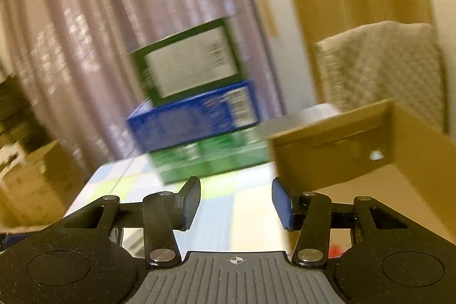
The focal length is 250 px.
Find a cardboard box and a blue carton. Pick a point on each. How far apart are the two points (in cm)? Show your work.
Cardboard box: at (192, 62), depth ≈ 45.9 cm
Blue carton: at (228, 109), depth ≈ 49.3 cm
Difference across the image ≈ 10.9 cm
Depth difference = 49.3 − 45.9 = 3.4 cm
Distance = √(difference across the image² + depth difference²) = √(10.9² + 3.4²) = 11.4 cm
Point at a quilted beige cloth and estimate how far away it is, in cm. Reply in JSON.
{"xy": [372, 63], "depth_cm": 60.9}
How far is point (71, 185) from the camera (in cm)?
113.5
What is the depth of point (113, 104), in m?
1.57
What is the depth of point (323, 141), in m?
0.37
